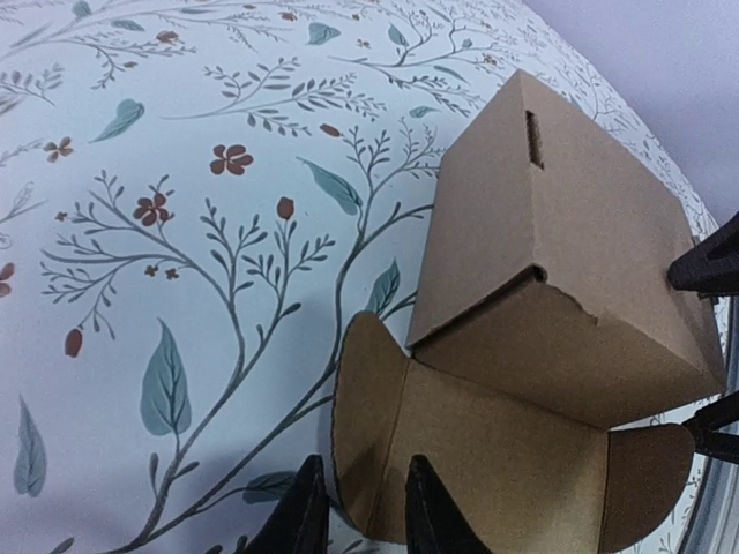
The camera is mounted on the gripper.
<question>How far is it from the fingertips to the box @ [552, 335] in mm? Return JSON.</question>
<answer>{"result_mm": 60}</answer>
